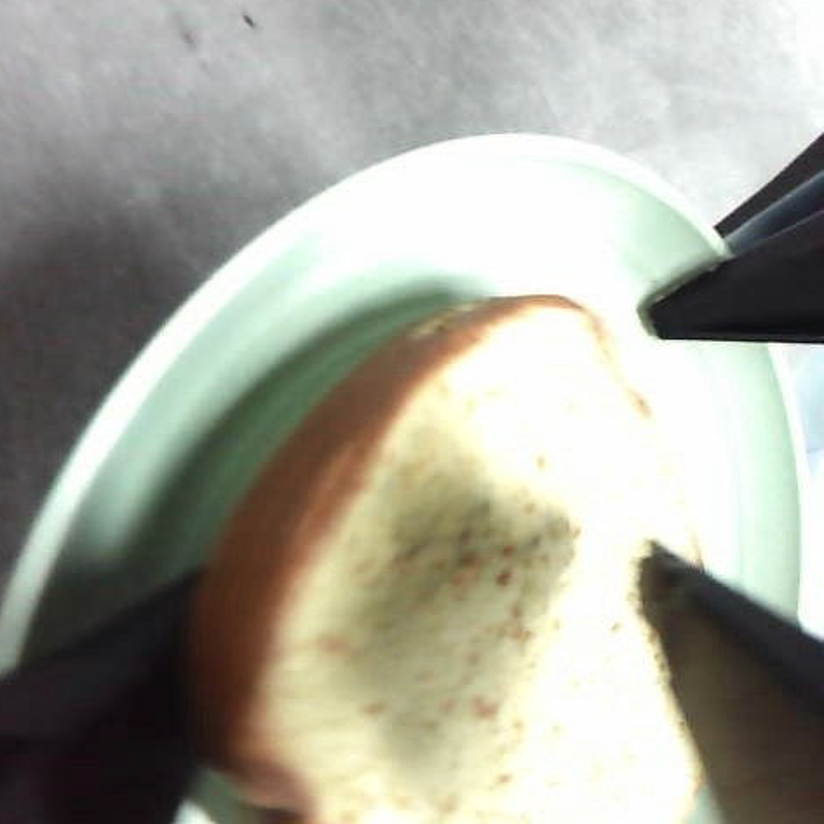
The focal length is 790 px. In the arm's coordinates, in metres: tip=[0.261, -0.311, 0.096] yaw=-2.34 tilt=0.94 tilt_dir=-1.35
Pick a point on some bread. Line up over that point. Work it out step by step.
Bread: at (424, 641)
Going straight down, the gripper lands at: (446, 566)
Gap right in the image ~ -0.017 m
Gap up in the image ~ -0.014 m
Image right, in the arm's axes = (cos(yaw), sin(yaw)) = (cos(-2.34), sin(-2.34)) = (-0.696, -0.718)
Image up, in the arm's axes = (-sin(yaw), cos(yaw)) = (0.718, -0.696)
Move = gap right * image right + gap up * image up = -0.017 * (-0.696, -0.718) + (-0.014) * (0.718, -0.696) = (0.002, 0.022) m
Goal = tip + move = (0.261, -0.311) + (0.002, 0.022) = (0.263, -0.289) m
Length of the move = sqrt(0.002**2 + 0.022**2) = 0.022 m
Lined up already (within 0.02 m)? 0.022 >= 0.02, so no
